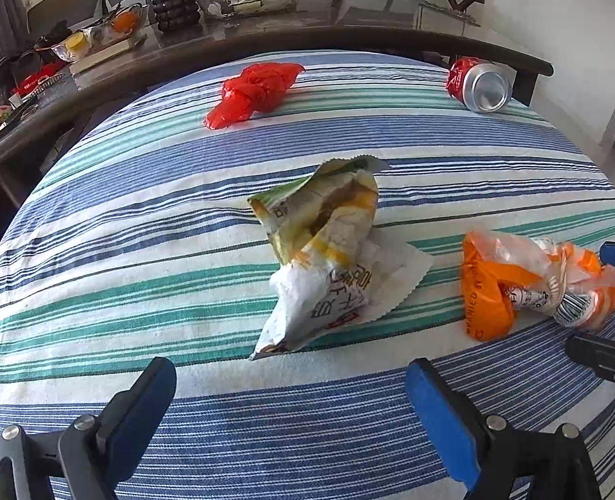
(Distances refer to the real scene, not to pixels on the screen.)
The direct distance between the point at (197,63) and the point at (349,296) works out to 41.5 centimetres.
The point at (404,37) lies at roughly 39.0 centimetres from the camera.
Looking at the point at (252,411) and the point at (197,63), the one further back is the point at (197,63).
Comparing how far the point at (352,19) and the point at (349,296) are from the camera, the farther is the point at (352,19).
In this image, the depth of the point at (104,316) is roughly 13.0 centimetres.
